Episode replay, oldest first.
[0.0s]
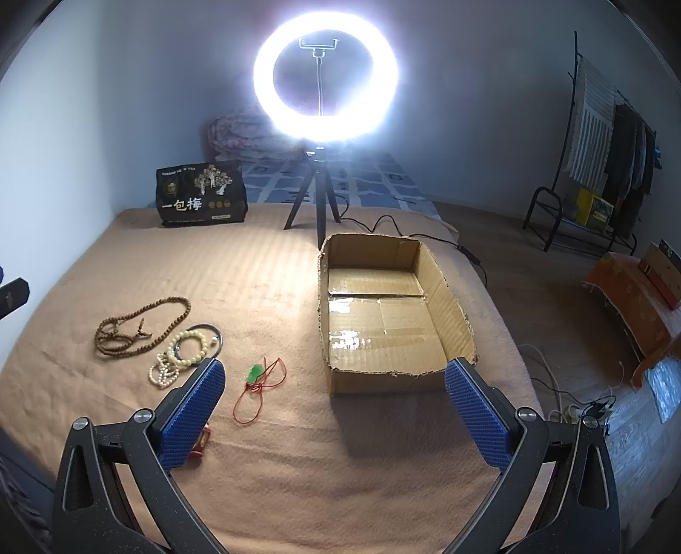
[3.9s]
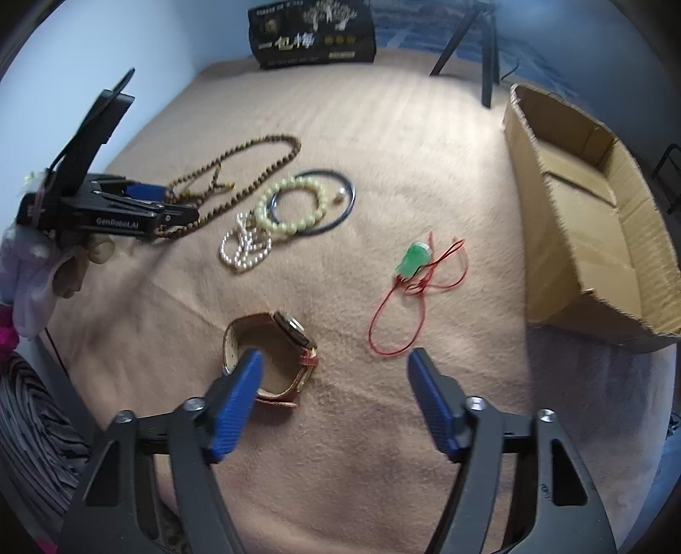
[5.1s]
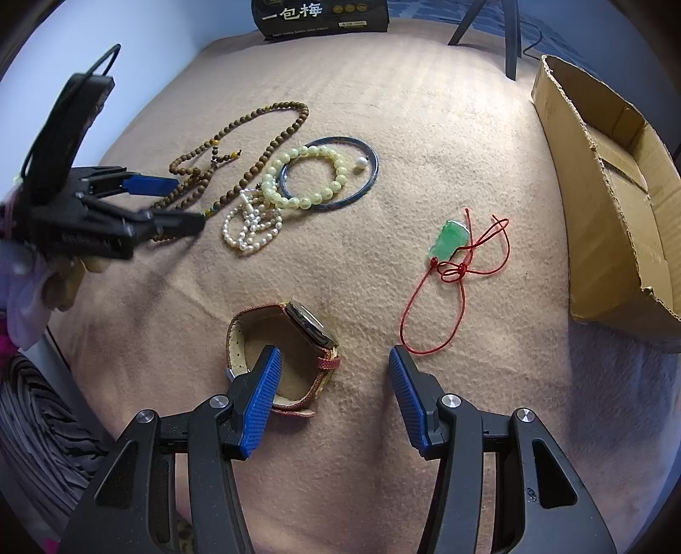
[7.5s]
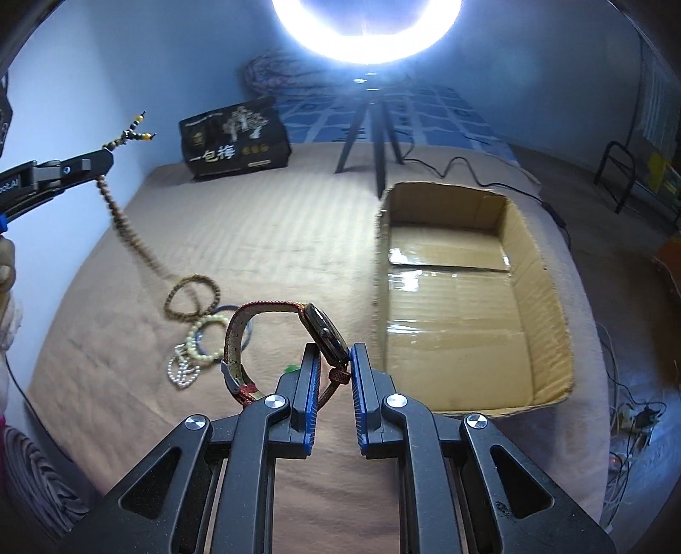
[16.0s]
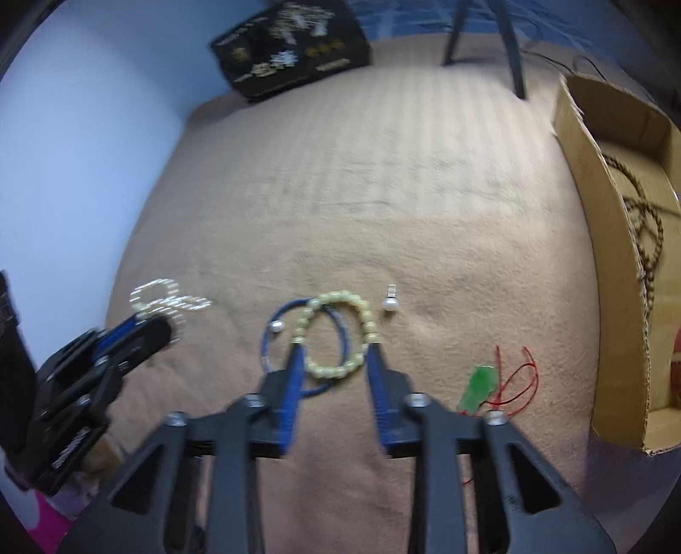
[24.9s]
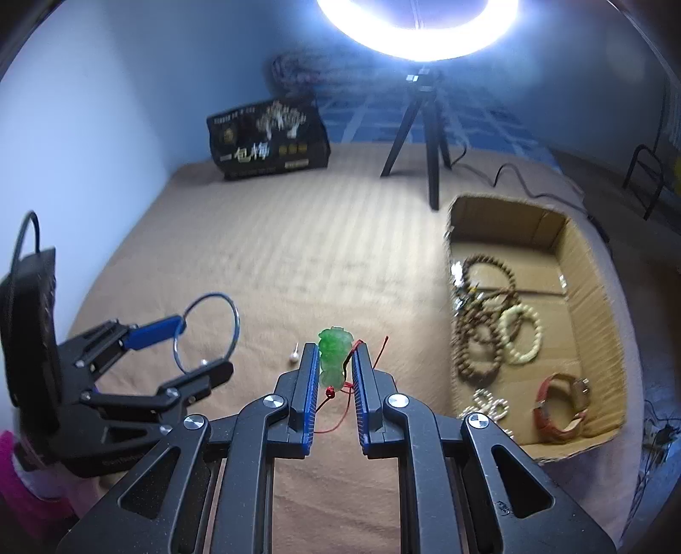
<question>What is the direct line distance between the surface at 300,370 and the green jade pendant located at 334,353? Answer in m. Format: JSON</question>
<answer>{"result_m": 0.028}</answer>
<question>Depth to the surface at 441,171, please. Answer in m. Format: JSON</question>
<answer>{"result_m": 0.412}</answer>
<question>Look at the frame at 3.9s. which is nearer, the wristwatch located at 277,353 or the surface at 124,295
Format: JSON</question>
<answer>{"result": "wristwatch located at 277,353"}</answer>
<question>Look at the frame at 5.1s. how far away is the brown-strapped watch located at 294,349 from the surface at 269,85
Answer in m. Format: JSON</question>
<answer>{"result_m": 0.303}</answer>
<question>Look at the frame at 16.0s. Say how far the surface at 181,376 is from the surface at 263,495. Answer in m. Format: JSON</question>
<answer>{"result_m": 0.148}</answer>
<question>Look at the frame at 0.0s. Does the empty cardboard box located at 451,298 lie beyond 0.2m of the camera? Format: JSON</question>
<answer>{"result": true}</answer>
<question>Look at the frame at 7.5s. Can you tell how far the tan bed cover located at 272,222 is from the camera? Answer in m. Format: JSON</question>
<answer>{"result_m": 0.382}</answer>
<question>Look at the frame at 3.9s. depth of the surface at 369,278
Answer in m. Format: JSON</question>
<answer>{"result_m": 0.171}</answer>
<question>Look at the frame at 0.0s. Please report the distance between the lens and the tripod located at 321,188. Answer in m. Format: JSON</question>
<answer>{"result_m": 0.495}</answer>
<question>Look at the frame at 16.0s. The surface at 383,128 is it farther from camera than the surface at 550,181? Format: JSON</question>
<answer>{"result": true}</answer>
